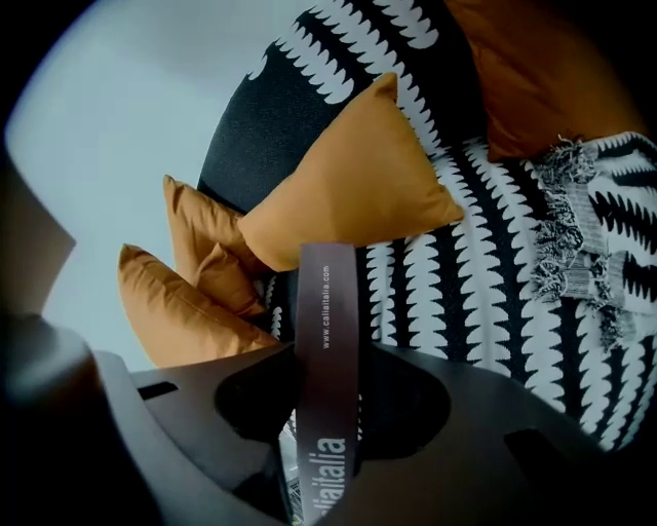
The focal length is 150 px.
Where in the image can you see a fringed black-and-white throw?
[585, 247]

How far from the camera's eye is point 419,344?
0.483 feet

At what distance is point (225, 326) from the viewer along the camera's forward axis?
0.22 meters

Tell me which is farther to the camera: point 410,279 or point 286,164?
point 286,164

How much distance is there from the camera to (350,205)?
162mm

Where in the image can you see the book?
[325,349]

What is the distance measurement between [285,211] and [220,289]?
0.725 ft

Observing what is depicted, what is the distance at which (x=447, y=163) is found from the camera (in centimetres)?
18.6

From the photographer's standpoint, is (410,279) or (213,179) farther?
(213,179)

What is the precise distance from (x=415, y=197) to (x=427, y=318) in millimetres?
132

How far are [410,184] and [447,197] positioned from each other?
0.172ft

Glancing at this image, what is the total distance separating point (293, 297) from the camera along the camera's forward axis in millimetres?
336

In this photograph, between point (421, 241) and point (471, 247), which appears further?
point (421, 241)

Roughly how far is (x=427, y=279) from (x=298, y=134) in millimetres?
271

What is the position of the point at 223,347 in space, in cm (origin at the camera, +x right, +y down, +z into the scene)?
(-17.0, 13.1, 20.0)

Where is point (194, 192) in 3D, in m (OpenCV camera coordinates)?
(-0.314, -0.167, 0.271)

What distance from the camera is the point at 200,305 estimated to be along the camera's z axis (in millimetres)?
215

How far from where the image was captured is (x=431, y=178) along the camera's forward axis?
134 millimetres

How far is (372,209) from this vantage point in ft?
0.53
